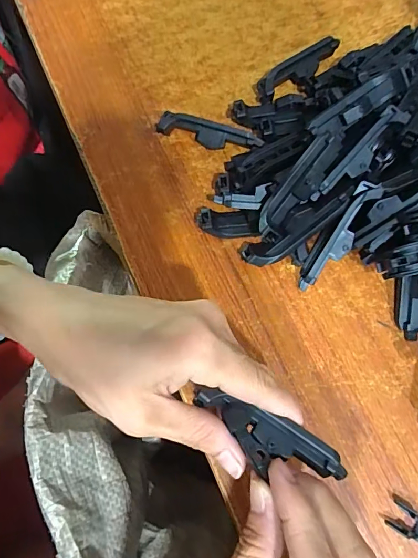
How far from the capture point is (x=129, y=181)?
281 millimetres

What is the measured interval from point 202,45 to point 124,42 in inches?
2.55

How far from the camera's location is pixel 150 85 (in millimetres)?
309

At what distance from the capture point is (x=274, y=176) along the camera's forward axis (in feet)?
0.821

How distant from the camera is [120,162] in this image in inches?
11.28

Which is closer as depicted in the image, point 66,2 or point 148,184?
point 148,184

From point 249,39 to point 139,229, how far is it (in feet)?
0.614

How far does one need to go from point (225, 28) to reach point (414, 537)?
0.375 metres

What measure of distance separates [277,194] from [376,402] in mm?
136

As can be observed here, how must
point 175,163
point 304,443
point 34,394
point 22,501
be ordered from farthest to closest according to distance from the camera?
point 22,501, point 175,163, point 34,394, point 304,443

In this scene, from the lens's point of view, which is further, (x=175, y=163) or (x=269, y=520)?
(x=175, y=163)

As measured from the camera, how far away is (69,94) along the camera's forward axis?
1.003 feet

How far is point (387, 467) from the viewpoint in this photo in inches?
8.59

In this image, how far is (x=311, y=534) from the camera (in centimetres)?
14.3

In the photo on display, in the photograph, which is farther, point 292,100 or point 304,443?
point 292,100

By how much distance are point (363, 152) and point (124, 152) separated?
0.166m

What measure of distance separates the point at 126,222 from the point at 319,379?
0.532 feet

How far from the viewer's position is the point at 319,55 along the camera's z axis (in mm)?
298

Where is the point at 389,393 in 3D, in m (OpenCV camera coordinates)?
(0.106, 0.067, 0.230)

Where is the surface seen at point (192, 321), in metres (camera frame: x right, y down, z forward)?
(-0.007, 0.018, 0.162)

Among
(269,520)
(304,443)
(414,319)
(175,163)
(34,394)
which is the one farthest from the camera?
(175,163)

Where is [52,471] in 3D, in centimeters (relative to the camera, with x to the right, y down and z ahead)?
(-10.1, 12.5, 25.4)

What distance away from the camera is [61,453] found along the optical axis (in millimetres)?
263
